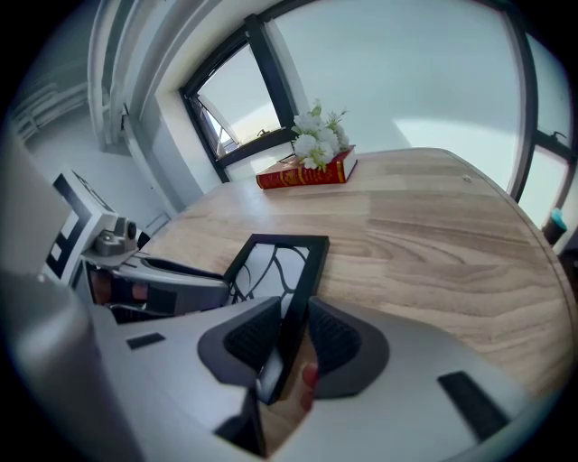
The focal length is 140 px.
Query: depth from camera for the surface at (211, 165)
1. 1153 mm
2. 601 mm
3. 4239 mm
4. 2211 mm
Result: 1
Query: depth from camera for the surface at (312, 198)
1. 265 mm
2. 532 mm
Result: 1
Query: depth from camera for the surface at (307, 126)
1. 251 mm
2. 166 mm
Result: 1
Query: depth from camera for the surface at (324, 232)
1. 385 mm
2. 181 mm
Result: 2
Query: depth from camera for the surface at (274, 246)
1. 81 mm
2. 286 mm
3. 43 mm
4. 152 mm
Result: 4
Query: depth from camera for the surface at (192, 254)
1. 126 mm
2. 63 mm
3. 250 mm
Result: 3
